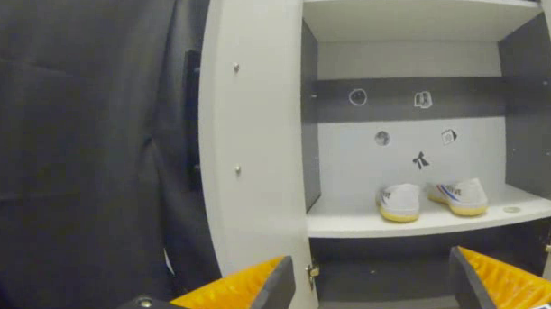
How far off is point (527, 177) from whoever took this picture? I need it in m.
around 0.488 m
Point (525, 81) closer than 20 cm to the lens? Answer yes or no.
no
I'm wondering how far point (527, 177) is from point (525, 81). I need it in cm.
around 27.4 cm
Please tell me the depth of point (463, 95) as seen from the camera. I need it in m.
around 0.644 m
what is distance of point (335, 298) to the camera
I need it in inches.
around 23.8 in
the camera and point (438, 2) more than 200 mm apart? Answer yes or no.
yes
